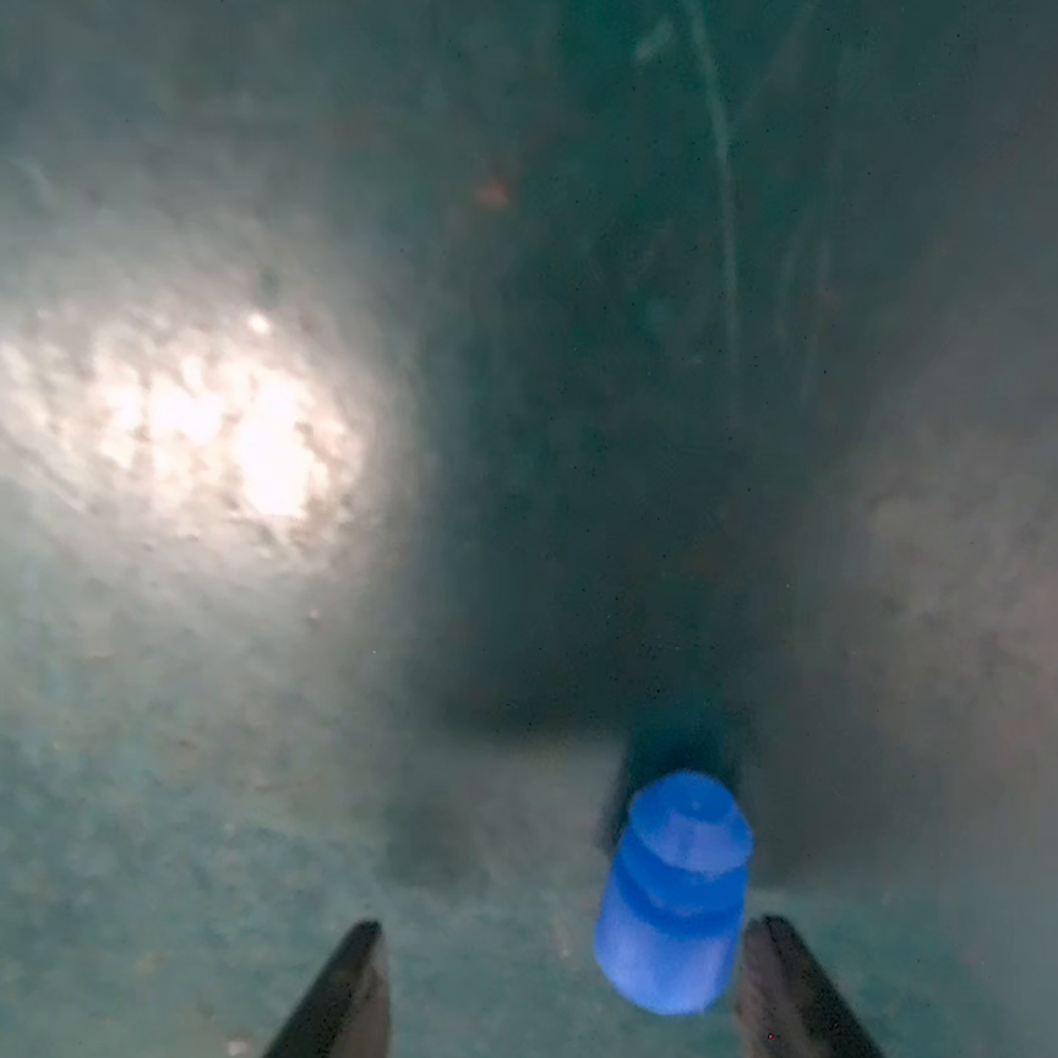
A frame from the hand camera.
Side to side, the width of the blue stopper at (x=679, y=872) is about 15 mm.
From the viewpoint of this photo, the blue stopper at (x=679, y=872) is 87 mm away.
